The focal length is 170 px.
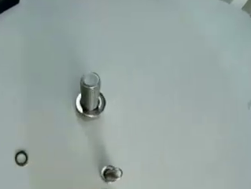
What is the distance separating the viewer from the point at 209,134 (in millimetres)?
227

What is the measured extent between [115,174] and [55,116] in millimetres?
100

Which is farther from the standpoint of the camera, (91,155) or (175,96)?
(175,96)

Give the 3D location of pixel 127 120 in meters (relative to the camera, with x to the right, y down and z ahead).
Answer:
(0.002, 0.032, 0.208)

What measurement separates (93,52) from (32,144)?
0.160m

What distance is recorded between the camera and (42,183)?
5.89 inches

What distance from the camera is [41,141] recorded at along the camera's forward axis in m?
0.173

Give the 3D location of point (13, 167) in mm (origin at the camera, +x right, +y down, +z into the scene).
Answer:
(-130, 81, 150)

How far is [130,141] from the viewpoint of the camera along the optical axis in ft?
0.643

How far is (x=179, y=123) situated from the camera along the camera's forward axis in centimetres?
22.4

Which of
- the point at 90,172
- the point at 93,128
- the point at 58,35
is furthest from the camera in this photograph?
the point at 58,35

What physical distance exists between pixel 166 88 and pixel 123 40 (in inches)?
4.30

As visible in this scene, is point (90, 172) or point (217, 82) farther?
point (217, 82)

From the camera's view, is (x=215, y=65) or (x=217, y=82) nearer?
(x=217, y=82)

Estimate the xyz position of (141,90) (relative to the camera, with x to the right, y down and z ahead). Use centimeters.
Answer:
(2.2, -0.6, 23.5)

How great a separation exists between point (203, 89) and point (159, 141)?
12.9 cm

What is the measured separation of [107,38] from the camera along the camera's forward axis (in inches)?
10.77

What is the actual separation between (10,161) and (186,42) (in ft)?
1.183

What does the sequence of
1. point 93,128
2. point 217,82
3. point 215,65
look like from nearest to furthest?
point 93,128
point 217,82
point 215,65

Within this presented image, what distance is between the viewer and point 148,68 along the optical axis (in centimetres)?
25.8

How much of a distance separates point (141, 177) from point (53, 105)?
0.141m

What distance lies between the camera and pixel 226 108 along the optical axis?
26.1 centimetres

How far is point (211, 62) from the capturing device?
30.9cm
